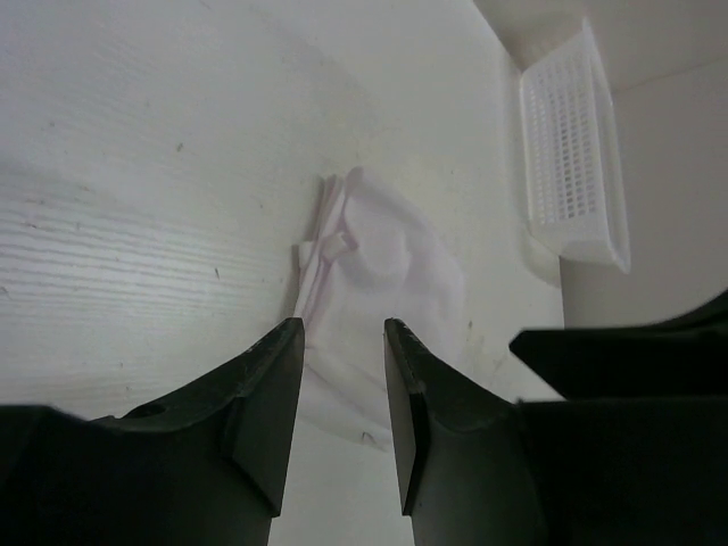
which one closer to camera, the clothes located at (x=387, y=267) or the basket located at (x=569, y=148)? Going with the clothes.
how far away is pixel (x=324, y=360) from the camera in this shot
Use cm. About 26.6cm from the camera.
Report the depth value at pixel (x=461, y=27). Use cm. That's 53.1cm.
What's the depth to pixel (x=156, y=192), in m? Depth: 0.208m.
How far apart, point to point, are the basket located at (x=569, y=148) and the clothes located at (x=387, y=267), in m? About 0.443m apart.
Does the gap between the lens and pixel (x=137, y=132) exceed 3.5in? yep
